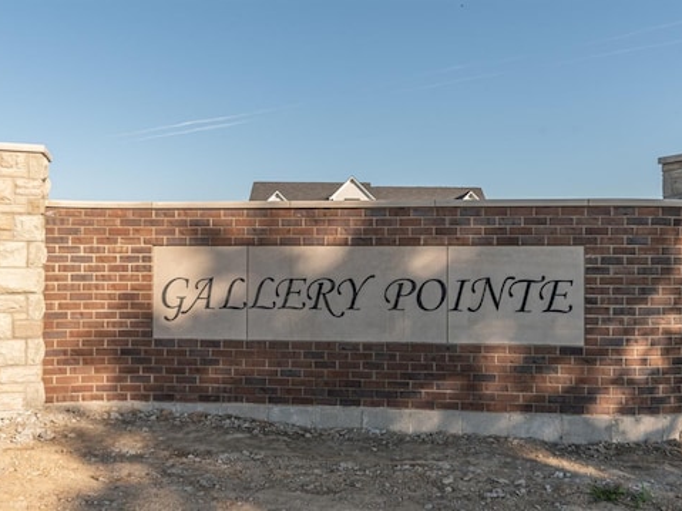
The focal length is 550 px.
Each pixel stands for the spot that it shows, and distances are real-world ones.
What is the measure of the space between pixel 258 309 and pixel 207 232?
1.03 metres

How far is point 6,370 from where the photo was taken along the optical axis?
6.05 m

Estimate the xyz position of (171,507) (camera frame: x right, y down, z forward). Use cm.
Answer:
(-123, 183, 402)

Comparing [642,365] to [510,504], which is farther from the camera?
[642,365]

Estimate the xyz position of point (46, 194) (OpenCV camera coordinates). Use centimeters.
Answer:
(-327, -68, 623)

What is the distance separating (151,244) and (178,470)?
2.54 metres

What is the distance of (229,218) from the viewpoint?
6090 mm

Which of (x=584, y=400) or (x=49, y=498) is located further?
(x=584, y=400)

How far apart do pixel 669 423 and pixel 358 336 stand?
3.36 meters

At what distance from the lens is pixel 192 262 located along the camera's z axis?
6.15 meters

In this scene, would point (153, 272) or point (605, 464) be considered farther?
point (153, 272)

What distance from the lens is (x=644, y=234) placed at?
18.0 feet

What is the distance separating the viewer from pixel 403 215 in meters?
5.80

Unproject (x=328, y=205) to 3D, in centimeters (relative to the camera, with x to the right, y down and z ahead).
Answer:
(-14, -54, 594)

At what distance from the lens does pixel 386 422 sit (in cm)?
576

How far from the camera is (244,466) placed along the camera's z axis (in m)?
4.78

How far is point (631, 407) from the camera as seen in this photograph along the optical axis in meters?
5.48

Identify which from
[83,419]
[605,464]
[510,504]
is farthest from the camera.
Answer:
[83,419]

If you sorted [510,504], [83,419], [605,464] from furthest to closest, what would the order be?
[83,419]
[605,464]
[510,504]

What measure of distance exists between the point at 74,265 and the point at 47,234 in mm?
454

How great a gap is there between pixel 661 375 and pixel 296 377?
151 inches

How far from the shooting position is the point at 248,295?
19.9 feet

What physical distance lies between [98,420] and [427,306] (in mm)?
3714
